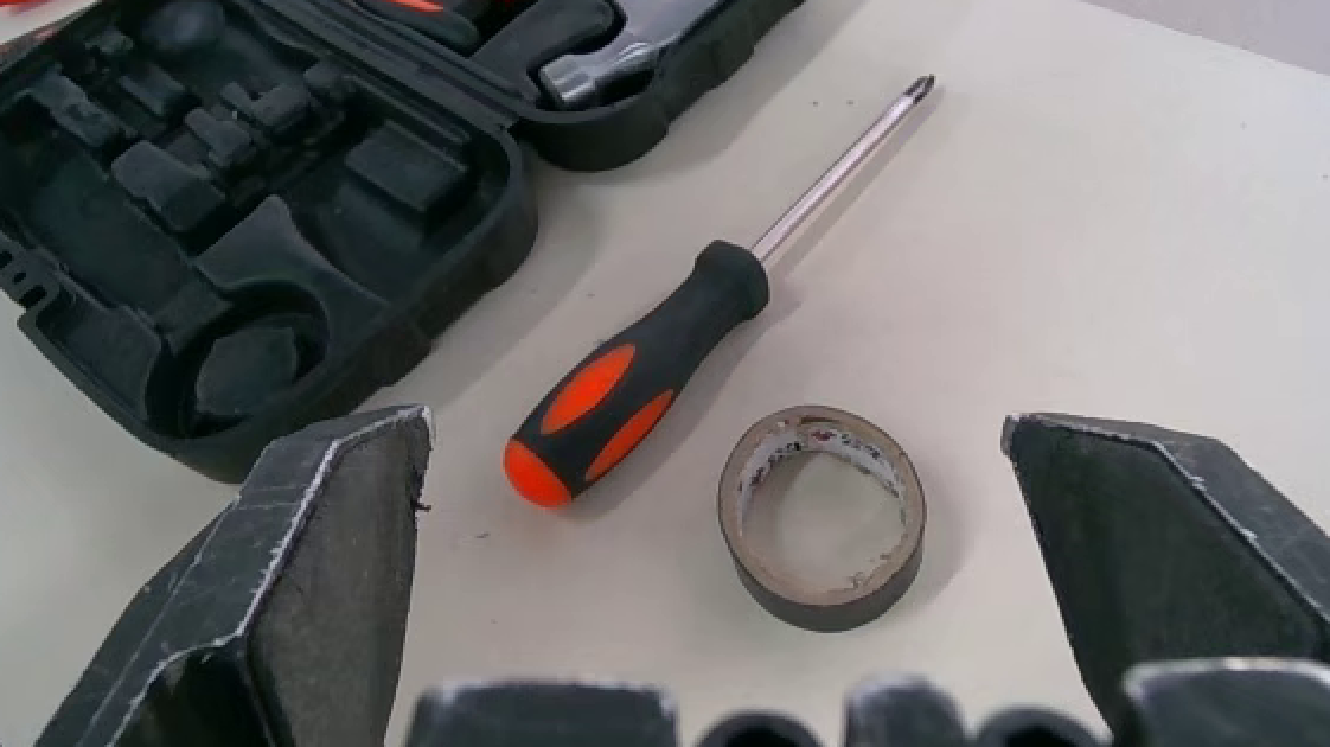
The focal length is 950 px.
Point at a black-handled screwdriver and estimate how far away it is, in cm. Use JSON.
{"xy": [600, 413], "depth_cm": 23.8}
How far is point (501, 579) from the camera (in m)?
0.246
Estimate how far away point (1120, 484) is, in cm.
8.1
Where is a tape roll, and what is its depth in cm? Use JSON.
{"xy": [838, 432], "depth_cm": 23.6}
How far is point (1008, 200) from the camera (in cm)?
27.5
